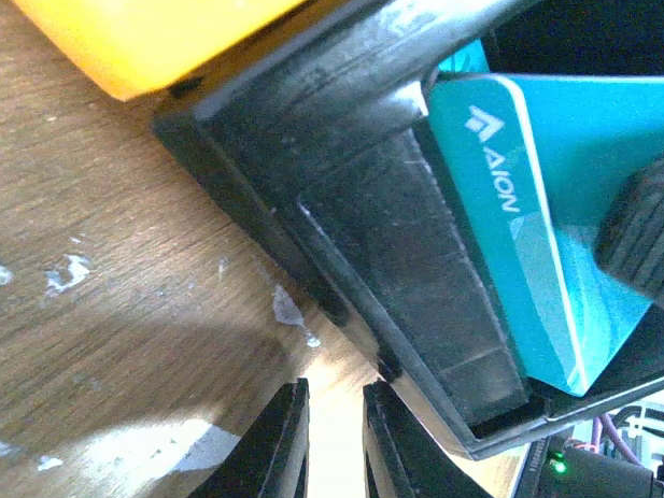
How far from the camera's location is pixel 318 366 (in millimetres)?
110

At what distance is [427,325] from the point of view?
74 mm

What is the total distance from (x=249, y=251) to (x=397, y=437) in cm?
4.8

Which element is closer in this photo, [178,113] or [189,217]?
[178,113]

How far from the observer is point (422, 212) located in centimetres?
6.0

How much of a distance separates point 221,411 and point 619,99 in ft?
0.28

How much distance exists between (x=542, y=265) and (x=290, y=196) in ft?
0.14

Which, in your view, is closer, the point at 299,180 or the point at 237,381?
the point at 299,180

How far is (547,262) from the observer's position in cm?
6.5

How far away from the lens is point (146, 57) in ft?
0.14

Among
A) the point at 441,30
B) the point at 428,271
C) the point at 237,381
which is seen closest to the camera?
the point at 441,30

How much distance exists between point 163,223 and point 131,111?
0.02 metres

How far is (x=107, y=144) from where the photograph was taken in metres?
0.07

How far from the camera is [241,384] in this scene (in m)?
0.09

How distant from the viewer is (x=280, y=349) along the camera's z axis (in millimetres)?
99

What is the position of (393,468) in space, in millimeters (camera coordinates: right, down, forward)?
(9, 32, 61)

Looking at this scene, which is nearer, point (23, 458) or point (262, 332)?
point (23, 458)

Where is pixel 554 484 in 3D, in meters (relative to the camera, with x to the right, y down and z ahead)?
(0.146, 0.155, 0.271)

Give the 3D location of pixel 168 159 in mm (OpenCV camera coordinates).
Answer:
(-29, -16, 76)

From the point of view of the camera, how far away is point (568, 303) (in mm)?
71

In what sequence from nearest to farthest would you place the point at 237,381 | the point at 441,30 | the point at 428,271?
1. the point at 441,30
2. the point at 428,271
3. the point at 237,381

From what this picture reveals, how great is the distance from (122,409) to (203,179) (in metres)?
0.04

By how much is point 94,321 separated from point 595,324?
86 millimetres
